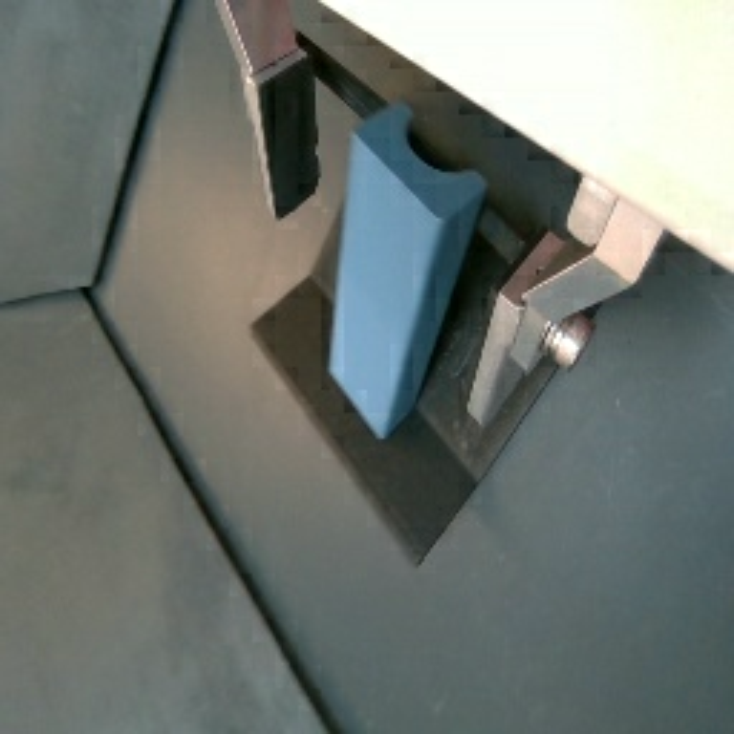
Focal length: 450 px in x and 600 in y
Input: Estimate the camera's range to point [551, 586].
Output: Maybe 19.6 centimetres.
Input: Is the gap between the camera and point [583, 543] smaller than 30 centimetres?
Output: yes
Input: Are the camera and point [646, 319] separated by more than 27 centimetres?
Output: no
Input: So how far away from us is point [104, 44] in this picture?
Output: It's roughly 29.1 centimetres from the lens.
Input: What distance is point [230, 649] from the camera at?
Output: Depth: 27.0 centimetres.
